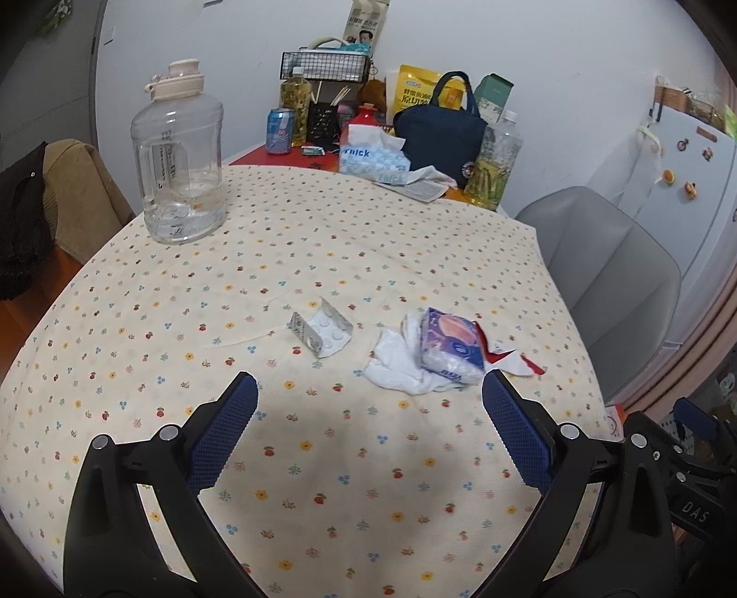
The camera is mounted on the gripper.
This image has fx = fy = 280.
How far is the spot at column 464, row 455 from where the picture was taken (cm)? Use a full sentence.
The camera is separated from the spot at column 464, row 455 by 18.0cm.
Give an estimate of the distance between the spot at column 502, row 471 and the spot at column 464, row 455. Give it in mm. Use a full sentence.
The straight-line distance between the spot at column 502, row 471 and the spot at column 464, row 455 is 37mm.
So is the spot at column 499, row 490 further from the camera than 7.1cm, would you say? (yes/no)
yes
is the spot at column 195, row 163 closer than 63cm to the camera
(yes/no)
yes
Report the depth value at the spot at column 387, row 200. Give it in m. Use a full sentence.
The z-distance from the camera to the spot at column 387, row 200 is 0.481m.
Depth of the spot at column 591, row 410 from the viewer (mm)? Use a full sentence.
The camera is separated from the spot at column 591, row 410 by 220mm.
